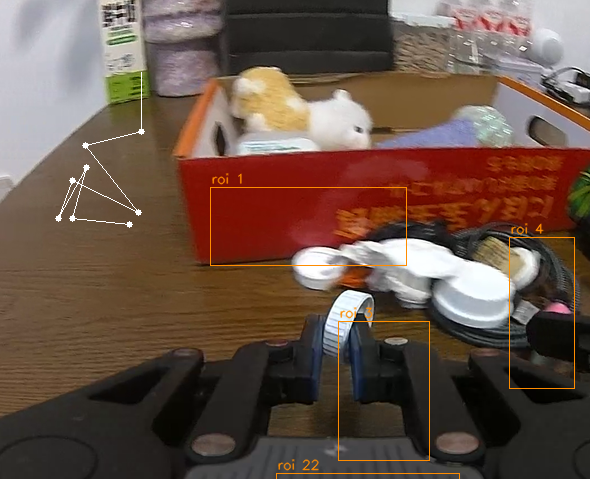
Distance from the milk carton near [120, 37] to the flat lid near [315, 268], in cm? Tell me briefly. 58.1 cm
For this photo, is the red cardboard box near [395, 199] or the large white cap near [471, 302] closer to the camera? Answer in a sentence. The large white cap is in front.
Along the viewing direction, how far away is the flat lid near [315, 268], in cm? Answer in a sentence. The camera is 23.4 cm from the flat lid near [315, 268].
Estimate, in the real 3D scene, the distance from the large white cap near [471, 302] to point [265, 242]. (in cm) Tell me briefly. Roughly 12.4 cm.
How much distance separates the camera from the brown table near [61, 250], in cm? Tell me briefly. Roughly 28.0 cm from the viewpoint.
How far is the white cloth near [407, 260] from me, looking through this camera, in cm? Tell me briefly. Maybe 19.2 cm.
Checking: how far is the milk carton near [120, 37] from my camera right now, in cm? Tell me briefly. Roughly 58.7 cm from the viewpoint.
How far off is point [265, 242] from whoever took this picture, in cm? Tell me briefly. About 24.9 cm.
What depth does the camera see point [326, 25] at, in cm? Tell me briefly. 58.4 cm.
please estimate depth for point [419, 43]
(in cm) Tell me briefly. 60.4 cm.
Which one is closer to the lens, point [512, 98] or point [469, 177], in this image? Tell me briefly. Point [469, 177], it seems.
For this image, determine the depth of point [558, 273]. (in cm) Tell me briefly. About 20.1 cm.
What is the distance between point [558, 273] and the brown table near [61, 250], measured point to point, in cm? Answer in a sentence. I get 33.5 cm.
